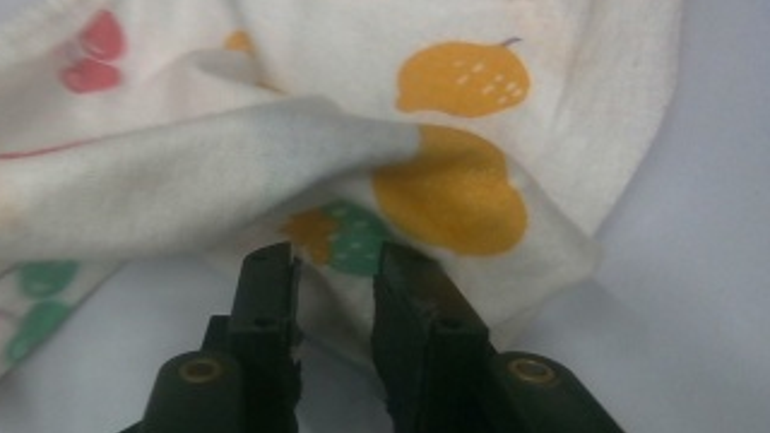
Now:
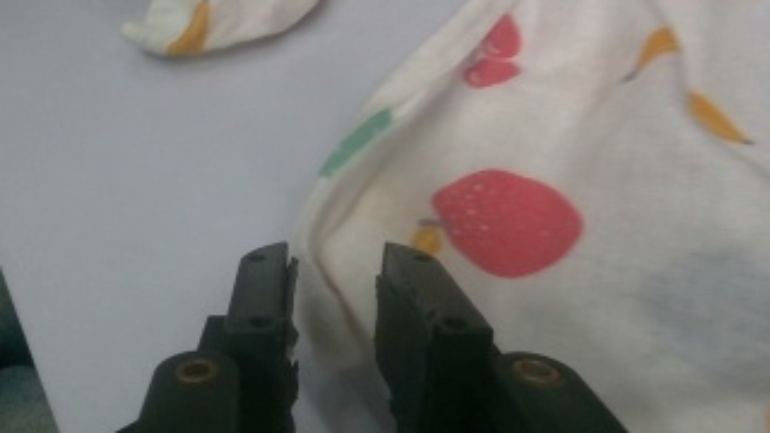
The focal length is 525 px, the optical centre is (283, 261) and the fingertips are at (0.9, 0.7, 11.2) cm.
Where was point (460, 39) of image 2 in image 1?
[43, 30]
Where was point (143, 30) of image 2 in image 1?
out of view
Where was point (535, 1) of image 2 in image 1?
out of view
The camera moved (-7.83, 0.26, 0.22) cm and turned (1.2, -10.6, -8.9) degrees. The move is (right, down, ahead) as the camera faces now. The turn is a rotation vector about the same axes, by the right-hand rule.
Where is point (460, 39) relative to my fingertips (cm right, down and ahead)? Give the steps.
Same point in image 1: (43, 30)
Lens distortion: small
Without the rotation = (43, 30) rotated by (-1.2, 10.6, 8.9) degrees = (188, 31)
Shift in x = 188 − 460 = -272 px
Pixels from centre = 188 − 283 = -95 px
Depth = (focal length × move right − pixels from centre × move ahead) ÷ shift = (525 × (-7.83) − (-95) × 0.22) ÷ (-272) = (-4110.75 − (-20.9)) ÷ (-272) = -4089.85 ÷ (-272) = 15.0 cm
Right of the camera = (x − centre x) × depth ÷ focal length = (460 − 283) × 15.0 ÷ 525 = 5.1 cm
Down from the camera = (y − centre y) × depth ÷ focal length = (39 − 261) × 15.0 ÷ 525 = -6.3 cm
From the fingertips = (right, down, depth) − fingertips = (5.1, -6.3, 15.0) − (0.9, 0.7, 11.2) = (4.2, -7.0, 3.8) cm
Would closing now pinch that exact spot? no
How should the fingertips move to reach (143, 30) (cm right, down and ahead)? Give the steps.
Same point in image 1: out of view, so can't triangulate
Depth by eye ≈ 16.8 cm
Right of the camera = (x − centre x) × depth ÷ focal length = (143 − 283) × 16.8 ÷ 525 = -4.5 cm
Down from the camera = (y − centre y) × depth ÷ focal length = (30 − 261) × 16.8 ÷ 525 = -7.4 cm
From the fingertips = (right, down, depth) − fingertips = (-4.5, -7.4, 16.8) − (0.9, 0.7, 11.2) = (-5.4, -8.1, 5.6) cm
Would closing now pinch that exact spot? no
